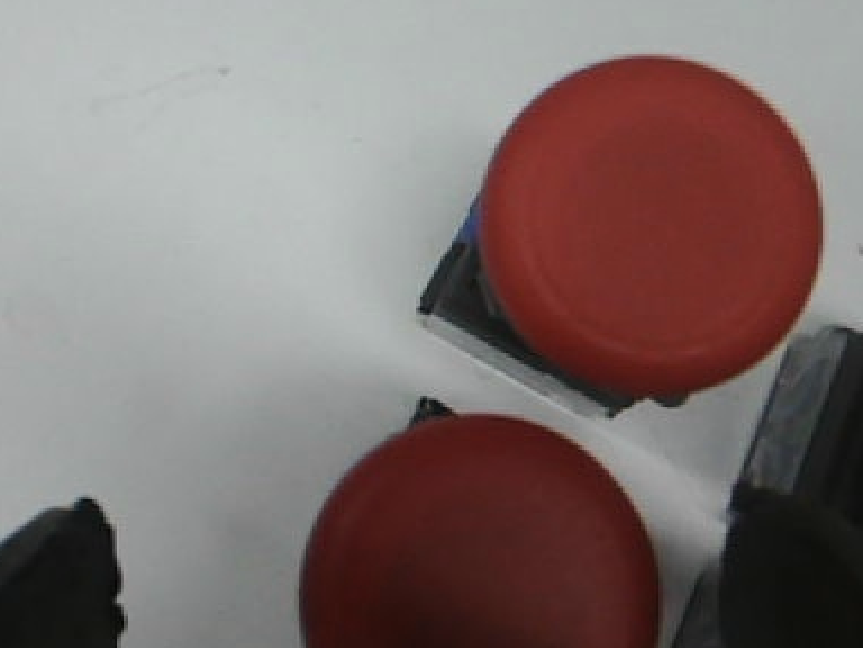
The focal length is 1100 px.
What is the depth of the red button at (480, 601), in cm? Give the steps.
True size ≈ 3.8 cm
Opposite edges: (302, 601), (657, 601)
Size in pixels = 657 − 302 = 355 px
Distance = focal length × true size ÷ size in pixels = 1100 × 3.8 ÷ 355 = 11.8 cm
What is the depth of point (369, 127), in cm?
19.7
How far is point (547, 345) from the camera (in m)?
0.122
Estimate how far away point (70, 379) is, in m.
0.189
